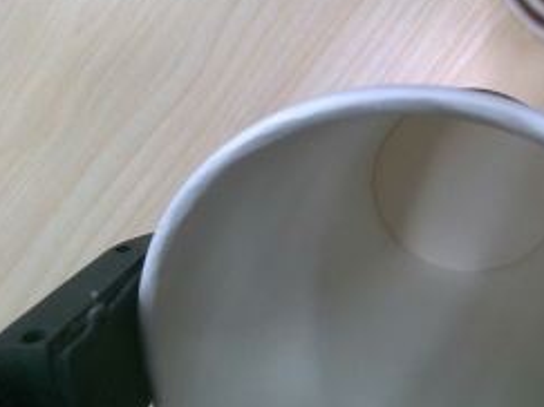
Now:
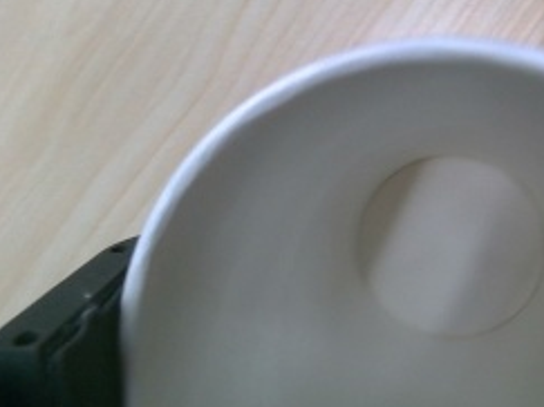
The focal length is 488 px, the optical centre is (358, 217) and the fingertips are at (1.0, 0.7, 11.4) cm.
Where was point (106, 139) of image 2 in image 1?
[108, 122]
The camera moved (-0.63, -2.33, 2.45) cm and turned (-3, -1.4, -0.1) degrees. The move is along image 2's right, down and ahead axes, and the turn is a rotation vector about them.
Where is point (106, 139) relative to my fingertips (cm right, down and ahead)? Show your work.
Match in image 1: (108, 122)
Lens distortion: small
Corrected for the turn = (108, 122) rotated by (3, 1.4, 0.1) degrees = (120, 96)
Parallax in y = 96 - 139 = -43 px
Pixels from centre = 96 - 217 = -121 px
Depth = (focal length * move down - pixels from centre * move ahead) / parallax = (488 * (-2.33) - (-121) * 2.45) / (-43) = (-1137.04 - (-296.45)) / (-43) = -840.59 / (-43) = 19.5 cm
Right of the camera = (x - centre x) * depth / focal length = (106 - 358) * 19.5 / 488 = -10.1 cm
Down from the camera = (y - centre y) * depth / focal length = (139 - 217) * 19.5 / 488 = -3.1 cm
From the fingertips = (right, down, depth) - fingertips = (-10.1, -3.1, 19.5) - (1.0, 0.7, 11.4) = (-11.1, -3.8, 8.1) cm
Between the fingers? no
